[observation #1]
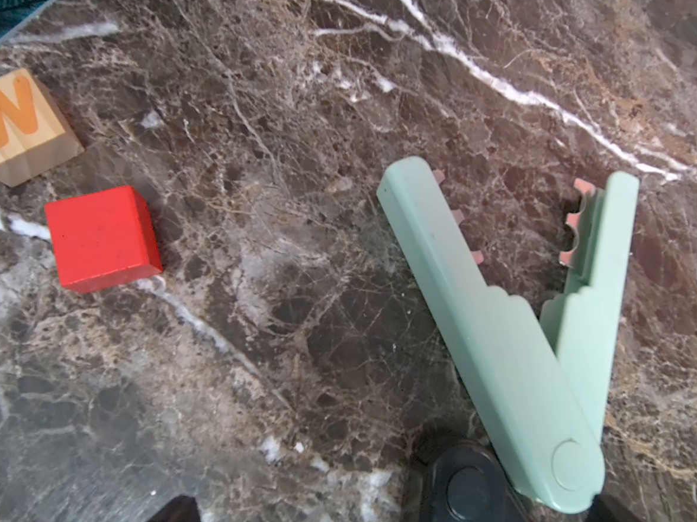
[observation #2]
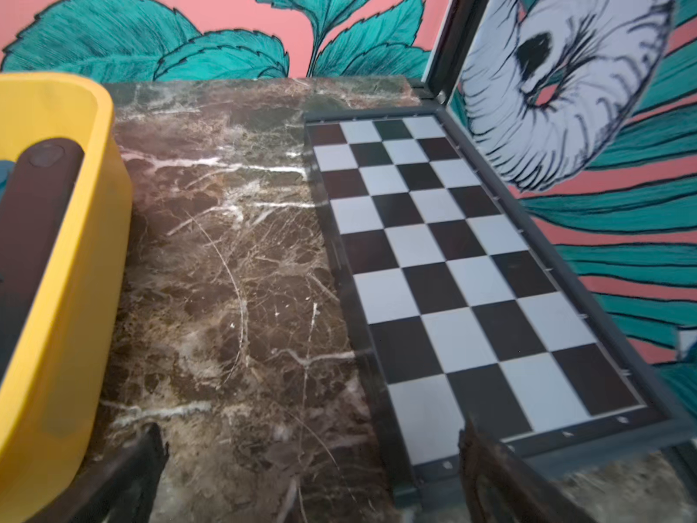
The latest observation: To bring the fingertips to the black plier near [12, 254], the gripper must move 13 centimetres to the left, 4 centimetres up and 5 centimetres forward.
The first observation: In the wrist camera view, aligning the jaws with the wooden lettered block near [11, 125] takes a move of 14 centimetres to the left and 7 centimetres up.
